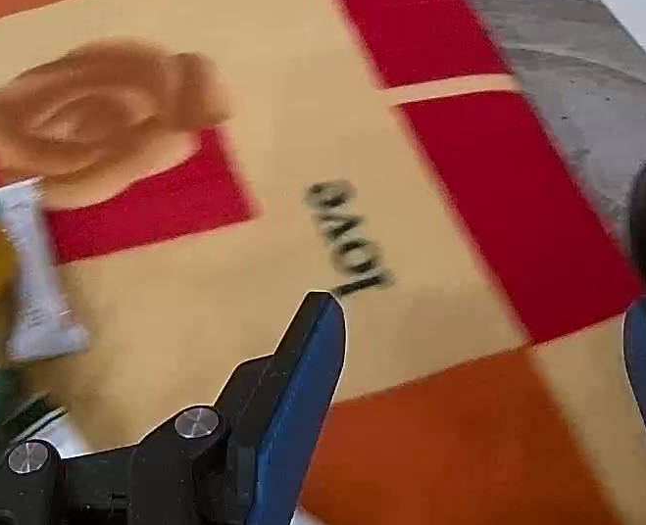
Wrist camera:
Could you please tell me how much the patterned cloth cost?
Can't tell from the photo
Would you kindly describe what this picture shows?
A black and blue gripper is held over a tan, red and orange cloth printed with a rose and the word "love", with a white sachet and other partly visible items at the left.
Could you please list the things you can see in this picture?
Gripper fingers, patterned cloth, white sachet, grey surface
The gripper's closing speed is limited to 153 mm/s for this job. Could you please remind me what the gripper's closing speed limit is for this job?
The gripper's closing speed limit is 153 mm/s.
Estimate the distance from the camera to the spot at pixel <33, 216>. Report lengths in m. Use a full sentence.
The spot at pixel <33, 216> appears at a camera distance of 0.246 meters.
Need depth of the spot at pixel <493, 453> from the camera. Report lengths in m. Use a full sentence.
The spot at pixel <493, 453> has a depth from the camera of 0.209 meters.
Is the spot at pixel <601, 93> or the spot at pixel <65, 223> the nearer one? Use a full sentence.
Depth-wise, of the spot at pixel <601, 93> and the spot at pixel <65, 223>, the nearer is the spot at pixel <65, 223>.
Using depth, how far is the white sachet at pixel <36, 274> from the spot at pixel <168, 282> in m? Use a full sentence.
From the white sachet at pixel <36, 274> to the spot at pixel <168, 282> it is 0.056 meters.
